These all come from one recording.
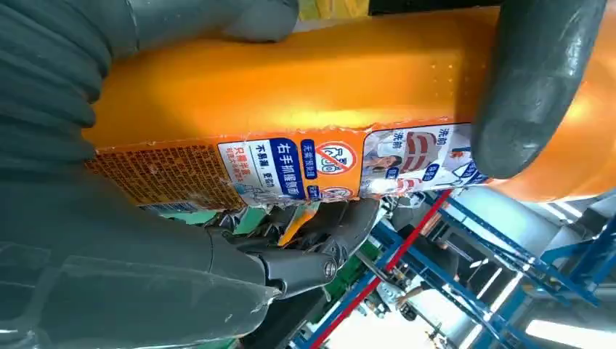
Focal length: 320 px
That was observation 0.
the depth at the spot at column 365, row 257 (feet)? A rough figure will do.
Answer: ~8 ft
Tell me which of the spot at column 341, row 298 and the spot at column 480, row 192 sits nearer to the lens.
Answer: The spot at column 341, row 298
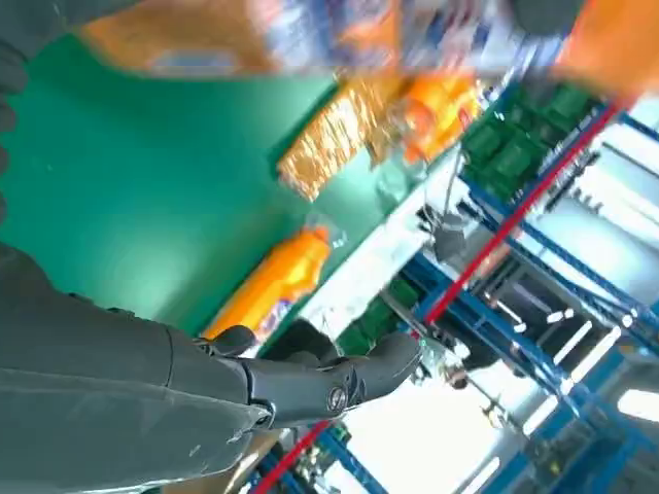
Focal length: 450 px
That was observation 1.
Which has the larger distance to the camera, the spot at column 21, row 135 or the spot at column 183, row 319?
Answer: The spot at column 183, row 319
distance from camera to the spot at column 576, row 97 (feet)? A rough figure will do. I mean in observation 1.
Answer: ~9 ft
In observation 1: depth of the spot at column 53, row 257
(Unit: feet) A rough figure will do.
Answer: ~1 ft
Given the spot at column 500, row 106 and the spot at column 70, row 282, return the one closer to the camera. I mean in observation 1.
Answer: The spot at column 70, row 282
